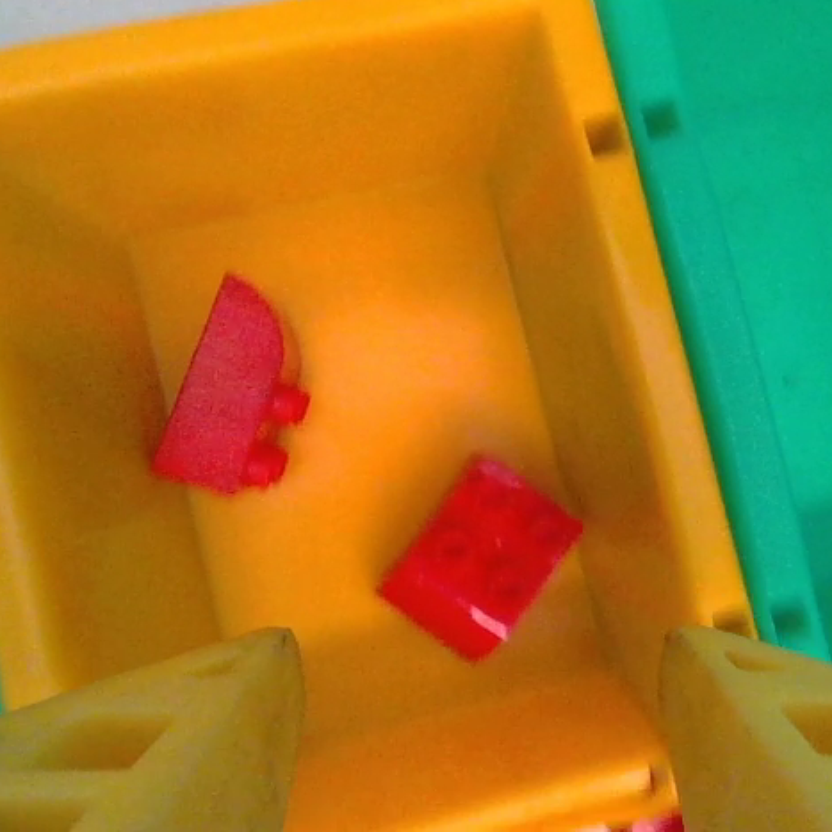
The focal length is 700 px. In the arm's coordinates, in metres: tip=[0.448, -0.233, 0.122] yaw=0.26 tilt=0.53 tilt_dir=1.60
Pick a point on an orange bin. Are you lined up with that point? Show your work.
Orange bin: at (656, 387)
Spot straight below the gripper: (439, 568)
Gap right in the picture ≈ 0.033 m
Gap up in the picture ≈ 0.039 m
Picture right, in the arm's axes = (cos(yaw), sin(yaw)) = (cos(0.26), sin(0.26)) = (0.966, 0.257)
Picture up, in the arm's axes = (-sin(yaw), cos(yaw)) = (-0.257, 0.966)
Move = gap right · picture right + gap up · picture up = 0.033 · (0.966, 0.257) + 0.039 · (-0.257, 0.966) = (0.022, 0.046) m
New position = tip + move = (0.448, -0.233) + (0.022, 0.046) = (0.470, -0.187) m
Distance to move = √(0.022² + 0.046²) = 0.051 m
Lined up (within 0.02 m)? 0.051 ≥ 0.02, so no
